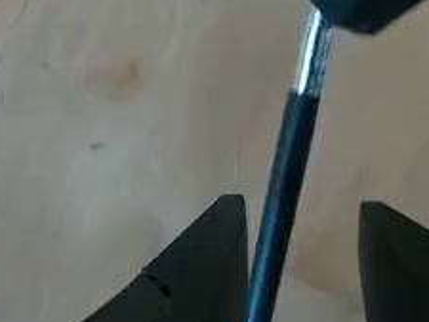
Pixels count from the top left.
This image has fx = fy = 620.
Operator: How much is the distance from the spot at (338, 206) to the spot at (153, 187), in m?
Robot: 0.047 m
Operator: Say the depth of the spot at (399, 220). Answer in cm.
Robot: 9.5 cm
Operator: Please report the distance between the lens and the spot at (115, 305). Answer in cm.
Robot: 7.0 cm
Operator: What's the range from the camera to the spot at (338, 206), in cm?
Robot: 15.6 cm
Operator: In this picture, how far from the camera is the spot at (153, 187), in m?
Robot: 0.143 m
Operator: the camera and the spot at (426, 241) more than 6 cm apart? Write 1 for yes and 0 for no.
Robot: 1
